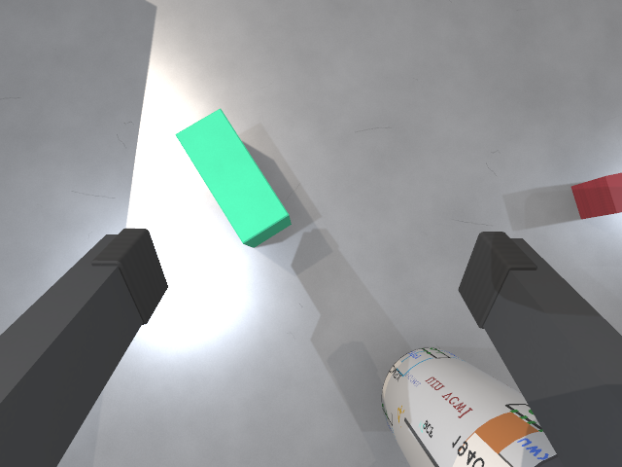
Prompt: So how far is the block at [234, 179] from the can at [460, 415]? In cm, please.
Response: As the crow flies, the block at [234, 179] to the can at [460, 415] is 15.8 centimetres.

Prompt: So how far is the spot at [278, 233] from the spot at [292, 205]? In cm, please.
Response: As the crow flies, the spot at [278, 233] to the spot at [292, 205] is 2.2 centimetres.

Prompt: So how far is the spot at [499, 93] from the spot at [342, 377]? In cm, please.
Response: As the crow flies, the spot at [499, 93] to the spot at [342, 377] is 23.8 centimetres.

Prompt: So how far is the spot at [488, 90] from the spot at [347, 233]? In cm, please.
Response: As the crow flies, the spot at [488, 90] to the spot at [347, 233] is 15.5 centimetres.

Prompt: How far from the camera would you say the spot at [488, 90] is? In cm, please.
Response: The range from the camera to the spot at [488, 90] is 22.9 centimetres.

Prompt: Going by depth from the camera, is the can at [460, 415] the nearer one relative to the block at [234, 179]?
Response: yes

